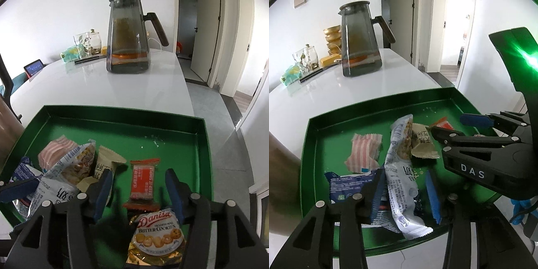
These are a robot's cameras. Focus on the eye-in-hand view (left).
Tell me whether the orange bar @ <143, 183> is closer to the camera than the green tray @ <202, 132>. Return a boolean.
true

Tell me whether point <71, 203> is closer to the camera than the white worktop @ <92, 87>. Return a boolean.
true

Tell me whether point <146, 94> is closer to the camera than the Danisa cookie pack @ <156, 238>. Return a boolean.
false

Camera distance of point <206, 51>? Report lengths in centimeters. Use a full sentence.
In camera coordinates, point <206, 51> has a depth of 162.9 centimeters.

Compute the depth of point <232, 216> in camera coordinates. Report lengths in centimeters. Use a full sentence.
The range from the camera to point <232, 216> is 4.4 centimeters.

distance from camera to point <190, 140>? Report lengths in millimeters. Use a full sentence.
Point <190, 140> is at a depth of 174 millimeters.

